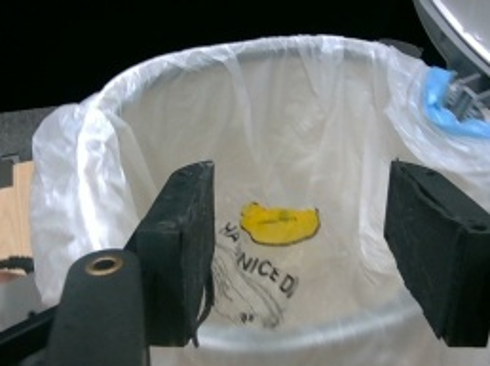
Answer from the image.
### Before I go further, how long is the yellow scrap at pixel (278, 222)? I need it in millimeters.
57

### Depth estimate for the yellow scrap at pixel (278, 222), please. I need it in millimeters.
294

